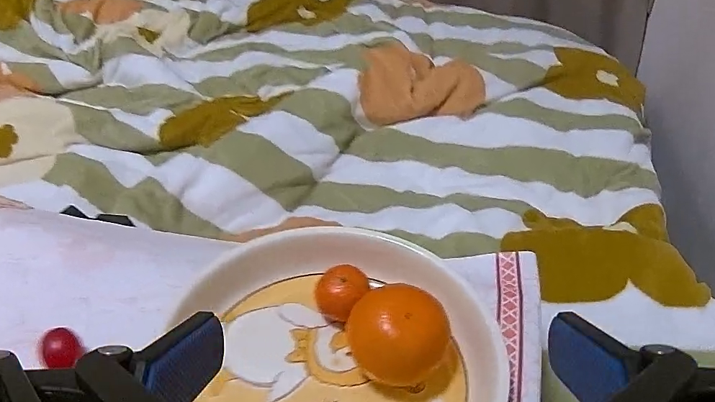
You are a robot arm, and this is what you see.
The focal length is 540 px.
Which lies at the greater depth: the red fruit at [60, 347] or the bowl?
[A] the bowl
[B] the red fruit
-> A
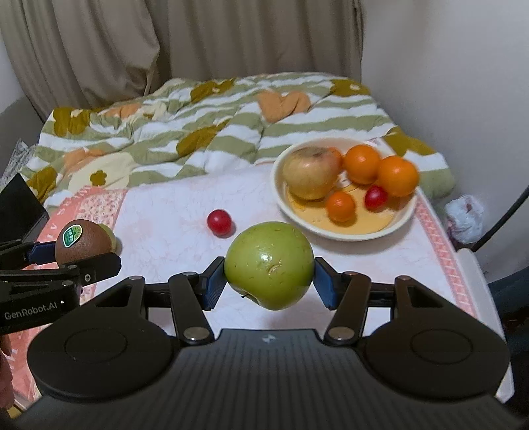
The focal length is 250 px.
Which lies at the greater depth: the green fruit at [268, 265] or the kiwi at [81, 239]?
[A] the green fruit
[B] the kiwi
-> B
